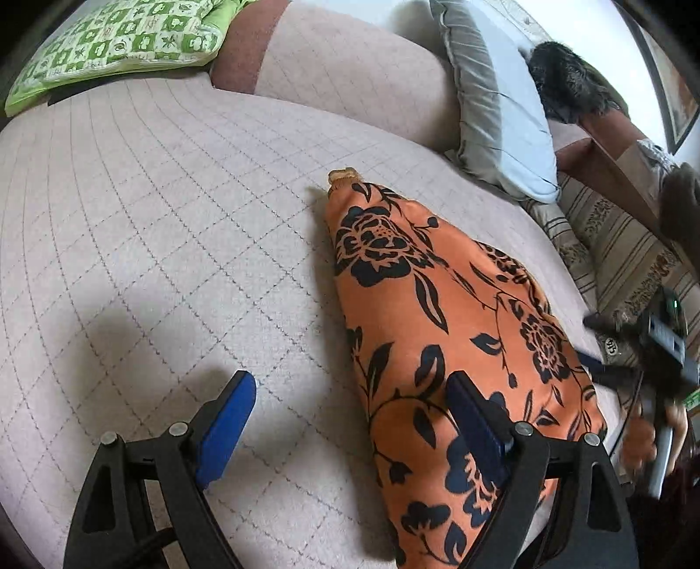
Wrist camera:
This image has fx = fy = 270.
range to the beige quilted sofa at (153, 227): 0.156m
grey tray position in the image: no grey tray in this image
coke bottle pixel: not in the image
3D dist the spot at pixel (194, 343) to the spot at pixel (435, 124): 0.599m
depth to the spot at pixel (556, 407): 0.149m
